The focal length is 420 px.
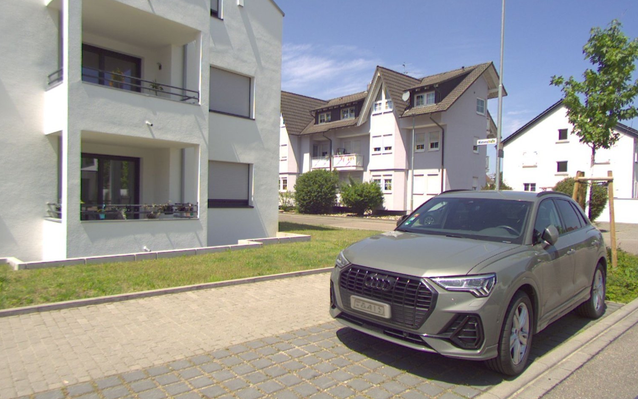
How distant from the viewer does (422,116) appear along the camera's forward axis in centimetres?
2907

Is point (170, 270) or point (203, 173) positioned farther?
point (203, 173)

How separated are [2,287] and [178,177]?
665 centimetres

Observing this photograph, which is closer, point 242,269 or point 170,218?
point 242,269

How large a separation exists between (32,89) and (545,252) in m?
10.5

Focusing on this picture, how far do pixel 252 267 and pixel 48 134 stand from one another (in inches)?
236

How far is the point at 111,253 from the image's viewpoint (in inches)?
362

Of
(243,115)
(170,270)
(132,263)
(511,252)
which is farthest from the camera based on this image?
(243,115)

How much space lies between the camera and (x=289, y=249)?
10.5m

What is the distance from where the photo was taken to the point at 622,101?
7836mm

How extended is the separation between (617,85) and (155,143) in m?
10.3

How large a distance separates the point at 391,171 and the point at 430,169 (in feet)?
8.87

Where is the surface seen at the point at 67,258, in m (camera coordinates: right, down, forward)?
(-4.79, 1.08, 7.76)

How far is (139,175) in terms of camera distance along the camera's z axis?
12.4 m

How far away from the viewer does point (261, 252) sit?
32.6 ft

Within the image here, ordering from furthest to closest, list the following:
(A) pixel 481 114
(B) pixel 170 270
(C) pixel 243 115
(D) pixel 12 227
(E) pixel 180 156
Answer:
(A) pixel 481 114, (C) pixel 243 115, (E) pixel 180 156, (D) pixel 12 227, (B) pixel 170 270

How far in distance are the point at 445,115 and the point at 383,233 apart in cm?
2521

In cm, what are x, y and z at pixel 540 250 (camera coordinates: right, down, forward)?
(216, 48, 422)

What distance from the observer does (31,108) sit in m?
9.25

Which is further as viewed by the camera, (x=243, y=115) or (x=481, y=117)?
(x=481, y=117)

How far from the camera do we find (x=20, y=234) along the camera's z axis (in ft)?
29.9

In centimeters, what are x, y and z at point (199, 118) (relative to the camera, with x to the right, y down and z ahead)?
(-314, -203, 1086)

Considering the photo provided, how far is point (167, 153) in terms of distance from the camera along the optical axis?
11974mm
